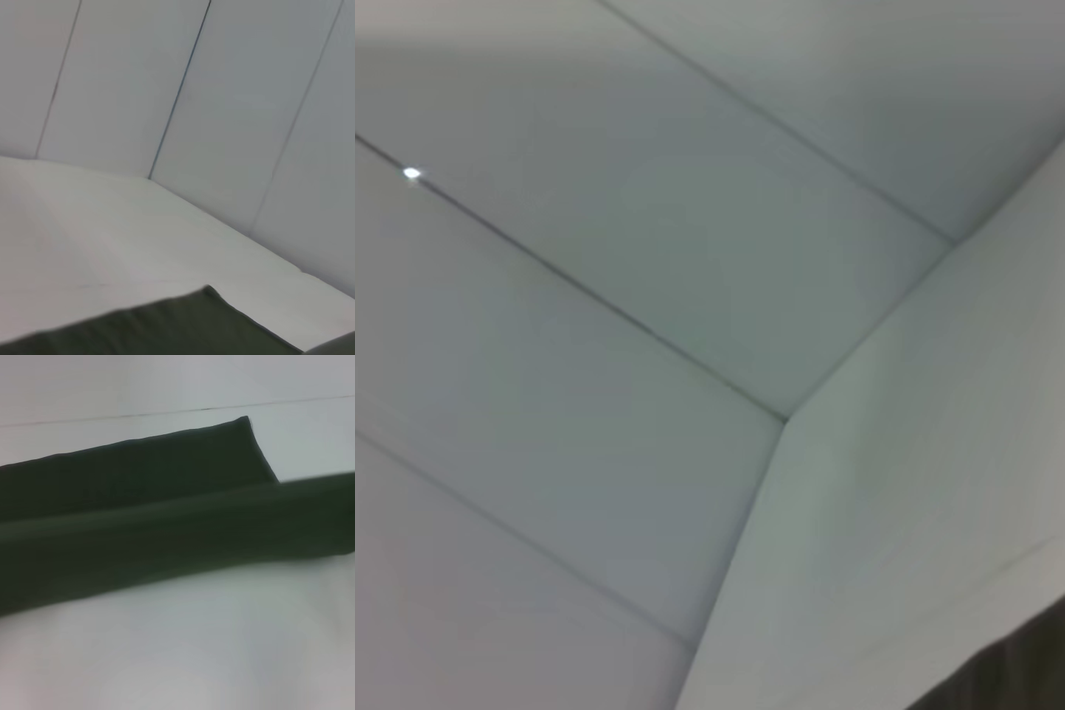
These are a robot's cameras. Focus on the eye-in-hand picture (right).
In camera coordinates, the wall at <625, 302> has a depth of 1.28 m.
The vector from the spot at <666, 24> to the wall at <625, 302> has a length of 0.38 m.
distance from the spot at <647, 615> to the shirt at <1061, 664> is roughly 0.70 m
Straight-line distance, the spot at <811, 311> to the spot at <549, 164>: 0.38 m.
